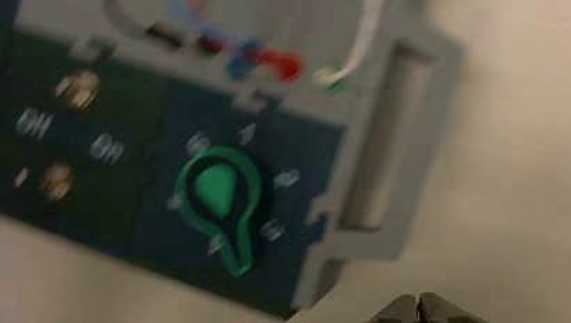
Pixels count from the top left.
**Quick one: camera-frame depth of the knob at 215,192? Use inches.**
12.2

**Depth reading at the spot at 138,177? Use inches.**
13.6

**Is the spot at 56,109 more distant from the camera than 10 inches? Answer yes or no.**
Yes

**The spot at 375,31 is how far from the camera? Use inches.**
12.1

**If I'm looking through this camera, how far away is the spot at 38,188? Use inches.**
14.4

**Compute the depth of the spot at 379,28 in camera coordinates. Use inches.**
12.1

